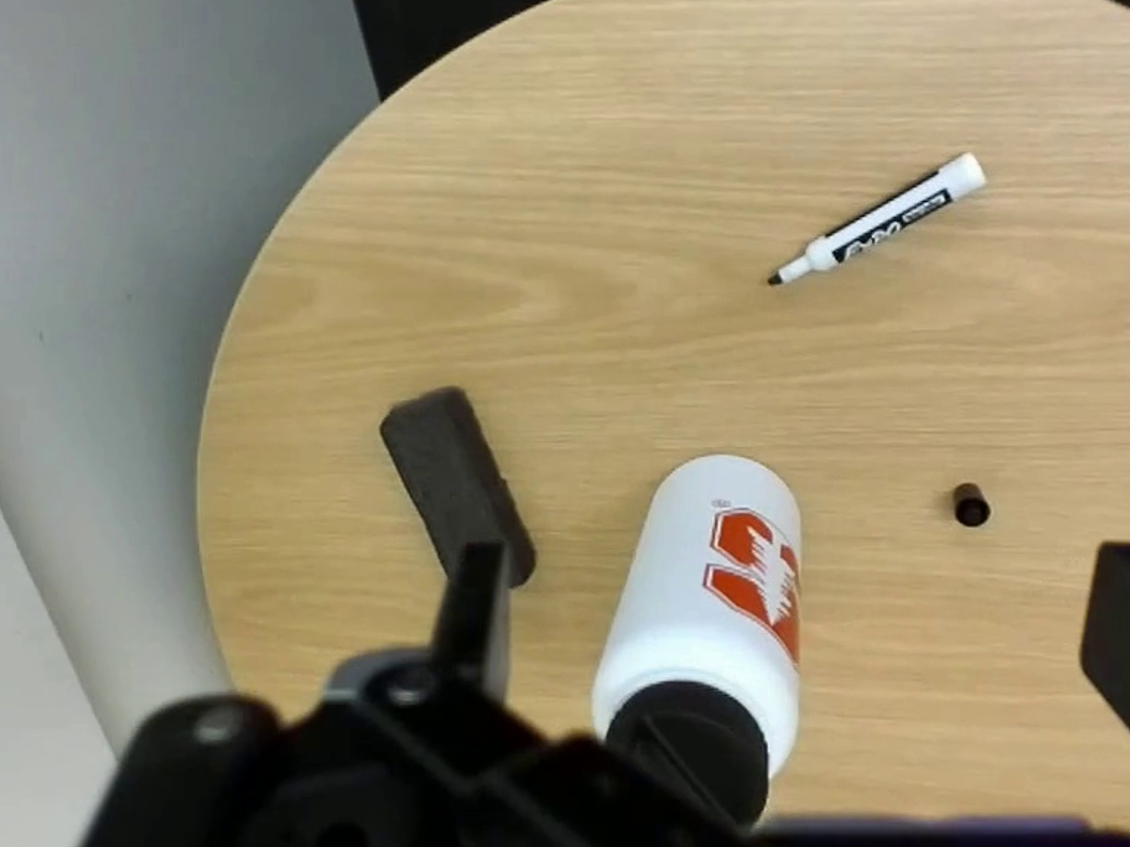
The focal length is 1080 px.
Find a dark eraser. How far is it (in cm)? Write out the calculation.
Position in the image: (437, 449)
Endpoints: (419, 512), (501, 476)
Size in pixels = sqrt((501 - 419)^2 + (512 - 476)^2) = 90 px
Actual size ≈ 5.4 cm
Distance = focal length * actual size / size in pixels = 1080 * 5.4 / 90 = 64.8 cm
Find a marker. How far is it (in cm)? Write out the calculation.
Position in the image: (957, 178)
Endpoints: (773, 285), (979, 166)
Size in pixels = sqrt((979 - 773)^2 + (285 - 166)^2) = 238 px
Actual size ≈ 11.6 cm
Distance = focal length * actual size / size in pixels = 1080 * 11.6 / 238 = 52.6 cm
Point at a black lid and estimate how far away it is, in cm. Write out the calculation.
Position in the image: (683, 727)
Endpoints: (632, 696), (767, 786)
Size in pixels = sqrt((767 - 632)^2 + (786 - 696)^2) = 162 px
Actual size ≈ 6.3 cm
Distance = focal length * actual size / size in pixels = 1080 * 6.3 / 162 = 42.0 cm
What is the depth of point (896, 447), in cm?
60.7
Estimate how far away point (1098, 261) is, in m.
0.55
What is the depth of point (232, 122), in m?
0.90
